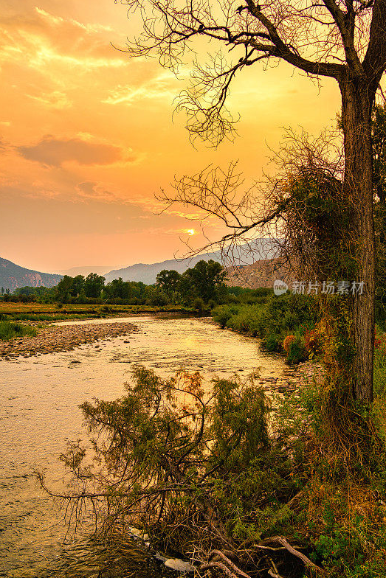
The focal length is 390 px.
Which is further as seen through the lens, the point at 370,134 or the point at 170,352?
the point at 170,352

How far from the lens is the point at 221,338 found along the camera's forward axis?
28136mm

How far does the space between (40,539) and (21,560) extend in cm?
39

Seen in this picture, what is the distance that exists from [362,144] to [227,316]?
3612 cm

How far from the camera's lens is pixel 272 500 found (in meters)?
4.01

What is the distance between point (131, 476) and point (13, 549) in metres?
1.46

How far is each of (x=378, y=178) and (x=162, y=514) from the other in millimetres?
5518

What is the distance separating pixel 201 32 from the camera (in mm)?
5023

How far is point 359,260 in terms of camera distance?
4509 millimetres

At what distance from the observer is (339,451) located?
440 cm

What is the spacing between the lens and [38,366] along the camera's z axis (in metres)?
16.6

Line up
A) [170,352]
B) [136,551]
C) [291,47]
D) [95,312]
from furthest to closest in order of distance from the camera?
[95,312] → [170,352] → [291,47] → [136,551]

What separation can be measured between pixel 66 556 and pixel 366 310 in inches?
168

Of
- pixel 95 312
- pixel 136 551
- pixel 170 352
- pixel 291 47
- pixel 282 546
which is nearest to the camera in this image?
pixel 282 546

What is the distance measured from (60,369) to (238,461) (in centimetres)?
1271

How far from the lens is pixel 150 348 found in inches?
868

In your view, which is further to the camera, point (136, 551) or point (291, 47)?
point (291, 47)

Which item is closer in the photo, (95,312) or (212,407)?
(212,407)

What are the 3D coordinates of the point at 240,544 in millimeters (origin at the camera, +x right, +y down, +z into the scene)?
(422, 2252, 3408)

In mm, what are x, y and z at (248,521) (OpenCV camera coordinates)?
(563, 2367, 3934)

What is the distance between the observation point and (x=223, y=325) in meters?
39.6

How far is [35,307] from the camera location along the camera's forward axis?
64.8 meters

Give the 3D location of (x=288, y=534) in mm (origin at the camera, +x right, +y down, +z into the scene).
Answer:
(897, 2319, 3646)
